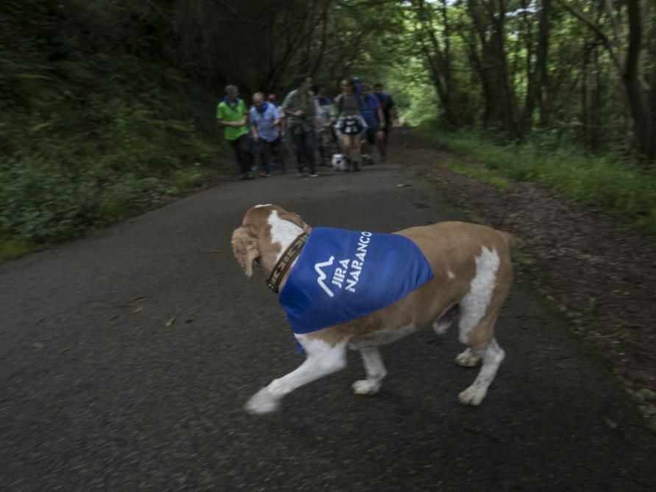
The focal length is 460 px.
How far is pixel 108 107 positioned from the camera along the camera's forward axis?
1235cm

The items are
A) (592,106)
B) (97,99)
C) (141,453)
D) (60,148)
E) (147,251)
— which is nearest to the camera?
(141,453)

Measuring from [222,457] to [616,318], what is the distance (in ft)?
11.2

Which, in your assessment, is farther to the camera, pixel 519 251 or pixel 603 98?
pixel 603 98

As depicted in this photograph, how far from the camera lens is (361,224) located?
688 cm

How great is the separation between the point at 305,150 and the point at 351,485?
10.0 metres

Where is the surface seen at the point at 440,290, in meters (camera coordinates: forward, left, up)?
(2.78, -0.68, -0.27)

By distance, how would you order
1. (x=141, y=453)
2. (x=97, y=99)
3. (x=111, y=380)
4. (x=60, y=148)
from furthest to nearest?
(x=97, y=99) > (x=60, y=148) > (x=111, y=380) > (x=141, y=453)

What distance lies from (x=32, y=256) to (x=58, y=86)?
23.9 ft

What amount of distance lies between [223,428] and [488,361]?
177cm

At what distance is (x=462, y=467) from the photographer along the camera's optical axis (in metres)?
2.51

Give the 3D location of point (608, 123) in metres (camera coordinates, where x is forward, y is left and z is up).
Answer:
(16.55, -10.12, 4.42)

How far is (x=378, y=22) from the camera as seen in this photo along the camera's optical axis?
22929 mm

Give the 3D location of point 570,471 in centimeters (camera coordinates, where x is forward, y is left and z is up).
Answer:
(244, -129, -120)

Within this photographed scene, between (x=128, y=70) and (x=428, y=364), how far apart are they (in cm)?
1492

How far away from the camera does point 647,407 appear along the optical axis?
2879 mm

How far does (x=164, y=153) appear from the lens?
12.1m

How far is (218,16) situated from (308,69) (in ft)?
31.6

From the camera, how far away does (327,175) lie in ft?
38.4

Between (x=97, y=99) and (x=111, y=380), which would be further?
(x=97, y=99)

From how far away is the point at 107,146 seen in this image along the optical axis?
11.0 meters

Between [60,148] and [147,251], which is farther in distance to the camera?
[60,148]

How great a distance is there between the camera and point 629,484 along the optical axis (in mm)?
2332
